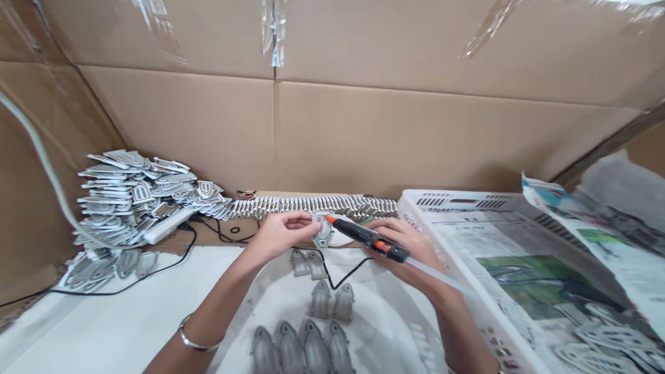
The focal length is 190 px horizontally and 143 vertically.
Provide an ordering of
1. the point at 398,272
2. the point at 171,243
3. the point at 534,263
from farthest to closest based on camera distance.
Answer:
the point at 534,263 > the point at 171,243 > the point at 398,272

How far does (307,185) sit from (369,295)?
35.7 centimetres

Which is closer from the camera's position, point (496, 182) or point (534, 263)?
point (534, 263)

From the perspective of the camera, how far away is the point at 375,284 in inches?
17.58

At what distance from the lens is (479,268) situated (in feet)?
1.52

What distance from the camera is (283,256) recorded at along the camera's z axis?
453 millimetres

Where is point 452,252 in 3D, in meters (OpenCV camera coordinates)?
(0.211, 0.156, 0.386)

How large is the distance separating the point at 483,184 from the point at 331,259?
1.814 ft

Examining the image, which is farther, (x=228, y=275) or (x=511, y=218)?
(x=511, y=218)

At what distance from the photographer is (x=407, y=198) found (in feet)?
1.74

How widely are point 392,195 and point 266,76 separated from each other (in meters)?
0.53

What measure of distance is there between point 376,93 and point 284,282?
1.790 ft

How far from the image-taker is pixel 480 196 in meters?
0.62

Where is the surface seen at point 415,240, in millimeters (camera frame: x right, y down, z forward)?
(103, 89, 266)

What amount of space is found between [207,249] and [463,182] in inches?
29.35

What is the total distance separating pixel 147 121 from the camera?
0.36m

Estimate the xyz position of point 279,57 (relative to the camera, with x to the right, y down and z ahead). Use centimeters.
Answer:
(-9.4, -30.0, 31.1)

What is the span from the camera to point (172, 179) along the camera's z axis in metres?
0.41

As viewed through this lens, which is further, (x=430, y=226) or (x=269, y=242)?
(x=430, y=226)

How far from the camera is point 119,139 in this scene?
371 mm

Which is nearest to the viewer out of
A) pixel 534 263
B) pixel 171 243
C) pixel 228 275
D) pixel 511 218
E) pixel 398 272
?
pixel 228 275

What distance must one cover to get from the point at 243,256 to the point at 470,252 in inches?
19.71

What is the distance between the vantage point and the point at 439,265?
0.27 m
